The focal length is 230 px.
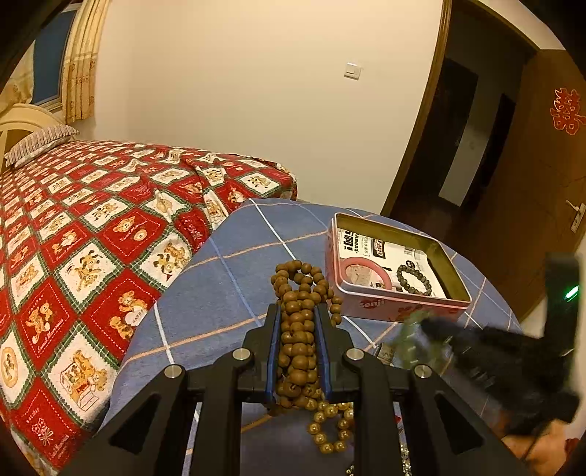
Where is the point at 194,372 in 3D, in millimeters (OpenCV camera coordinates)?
(-38, 50, 69)

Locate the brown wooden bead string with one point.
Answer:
(298,329)

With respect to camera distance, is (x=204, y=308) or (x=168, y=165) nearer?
(x=204, y=308)

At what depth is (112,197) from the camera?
1.080ft

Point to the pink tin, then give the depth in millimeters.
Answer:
(397, 273), 315 millimeters

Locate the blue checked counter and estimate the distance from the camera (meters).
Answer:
(219, 293), 0.222 meters

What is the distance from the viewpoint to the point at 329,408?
13.9 cm

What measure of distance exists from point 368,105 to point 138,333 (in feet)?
4.69

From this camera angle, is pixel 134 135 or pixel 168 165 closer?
pixel 168 165

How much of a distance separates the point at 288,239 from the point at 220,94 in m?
1.46

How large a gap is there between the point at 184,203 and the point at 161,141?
1.72m

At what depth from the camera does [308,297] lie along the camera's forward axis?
0.13 meters

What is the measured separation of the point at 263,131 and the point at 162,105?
0.94 meters

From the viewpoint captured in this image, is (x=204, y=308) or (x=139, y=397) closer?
(x=139, y=397)

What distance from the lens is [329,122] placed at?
4.077ft

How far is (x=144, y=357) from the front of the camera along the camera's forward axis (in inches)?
5.55

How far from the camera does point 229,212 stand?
370mm

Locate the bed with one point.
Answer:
[91, 219]

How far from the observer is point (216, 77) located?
1204mm

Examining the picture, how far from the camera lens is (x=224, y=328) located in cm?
19.2

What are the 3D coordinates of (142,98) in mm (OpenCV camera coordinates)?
(-1304, -1245, 1351)
